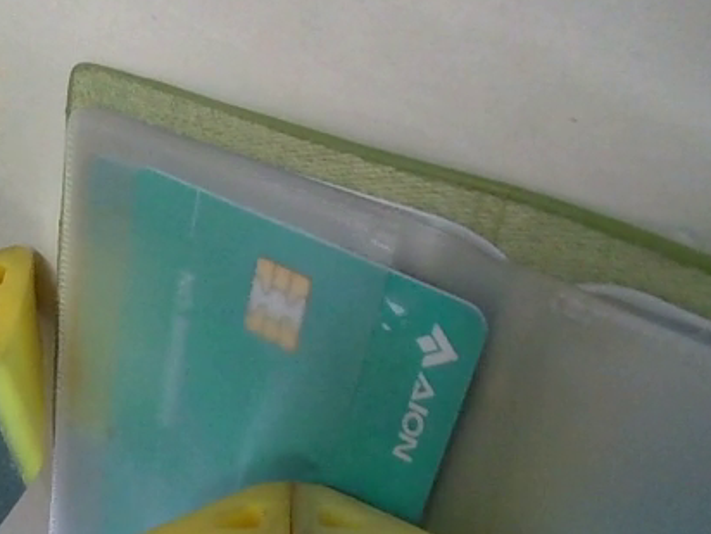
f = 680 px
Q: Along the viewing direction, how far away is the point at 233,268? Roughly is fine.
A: It's about 10 cm away.
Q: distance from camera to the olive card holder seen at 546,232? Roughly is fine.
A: 8 cm or so.
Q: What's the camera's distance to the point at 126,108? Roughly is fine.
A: It's about 10 cm away.
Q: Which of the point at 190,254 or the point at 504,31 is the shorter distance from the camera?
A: the point at 504,31
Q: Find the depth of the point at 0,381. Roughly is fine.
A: I'd estimate 10 cm.
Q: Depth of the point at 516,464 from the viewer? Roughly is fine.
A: 8 cm.
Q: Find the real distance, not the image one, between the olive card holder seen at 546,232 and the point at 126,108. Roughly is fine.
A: Around 7 cm, point to point.
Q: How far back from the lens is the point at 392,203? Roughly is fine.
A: Around 8 cm.
